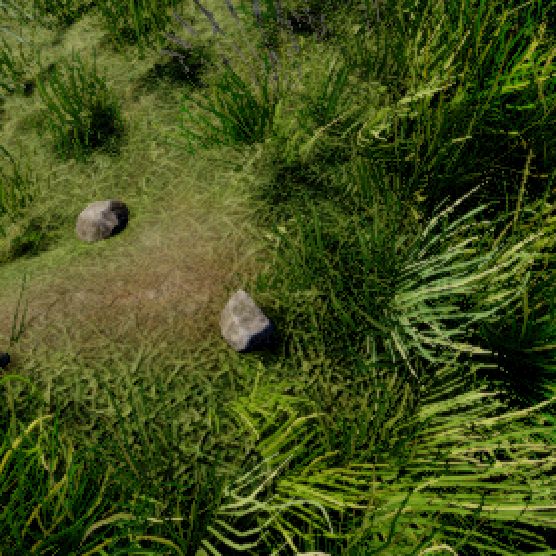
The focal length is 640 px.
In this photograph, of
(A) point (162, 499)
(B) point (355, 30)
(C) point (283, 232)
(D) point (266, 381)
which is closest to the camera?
(A) point (162, 499)

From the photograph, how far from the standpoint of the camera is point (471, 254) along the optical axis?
3646 mm

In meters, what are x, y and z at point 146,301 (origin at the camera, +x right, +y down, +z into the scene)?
(-0.68, 0.10, 3.27)

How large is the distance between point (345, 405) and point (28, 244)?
2380 mm

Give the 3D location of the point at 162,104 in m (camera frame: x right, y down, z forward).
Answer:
(-0.83, -1.25, 4.36)

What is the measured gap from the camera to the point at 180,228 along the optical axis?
3.74 metres

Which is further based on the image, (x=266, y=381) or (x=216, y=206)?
(x=216, y=206)

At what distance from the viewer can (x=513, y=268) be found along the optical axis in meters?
3.58

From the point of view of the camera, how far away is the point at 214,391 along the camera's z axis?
2998 millimetres

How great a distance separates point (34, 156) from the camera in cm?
470

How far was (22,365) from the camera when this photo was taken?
9.59 ft

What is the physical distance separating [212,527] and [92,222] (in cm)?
194

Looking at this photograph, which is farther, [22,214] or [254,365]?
[22,214]

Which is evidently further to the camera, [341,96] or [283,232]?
[341,96]

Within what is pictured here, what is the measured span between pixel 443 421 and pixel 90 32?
436 centimetres

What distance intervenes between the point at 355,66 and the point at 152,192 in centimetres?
155

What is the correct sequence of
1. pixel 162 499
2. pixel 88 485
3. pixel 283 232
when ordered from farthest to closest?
pixel 283 232 > pixel 162 499 > pixel 88 485

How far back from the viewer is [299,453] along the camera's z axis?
2773mm

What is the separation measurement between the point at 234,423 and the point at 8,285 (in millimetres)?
1608

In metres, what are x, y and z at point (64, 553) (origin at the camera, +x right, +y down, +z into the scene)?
(-0.78, 0.96, 2.47)

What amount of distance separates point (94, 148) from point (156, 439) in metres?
2.50

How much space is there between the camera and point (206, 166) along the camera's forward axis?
13.2 feet

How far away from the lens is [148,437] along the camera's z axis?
2796mm
